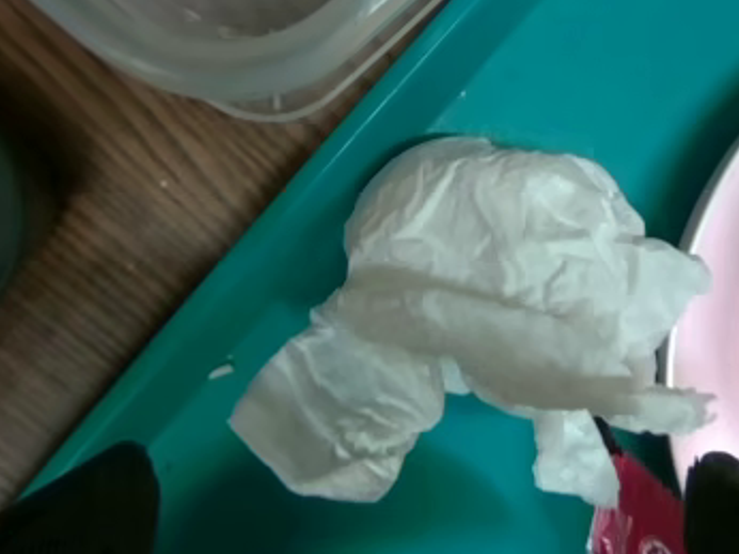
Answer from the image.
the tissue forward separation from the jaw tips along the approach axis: 0.044 m
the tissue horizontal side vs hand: Right
